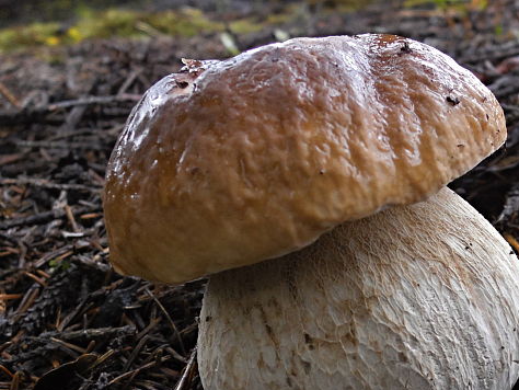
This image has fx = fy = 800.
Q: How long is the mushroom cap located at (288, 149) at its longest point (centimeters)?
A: about 9.9 centimeters
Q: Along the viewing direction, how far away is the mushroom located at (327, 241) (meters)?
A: about 0.227 meters
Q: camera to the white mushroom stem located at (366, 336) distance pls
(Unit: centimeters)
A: about 21.8 centimeters
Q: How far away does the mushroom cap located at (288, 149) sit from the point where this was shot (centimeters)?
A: about 19.3 centimeters
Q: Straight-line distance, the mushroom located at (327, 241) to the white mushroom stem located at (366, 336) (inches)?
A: about 1.2 inches
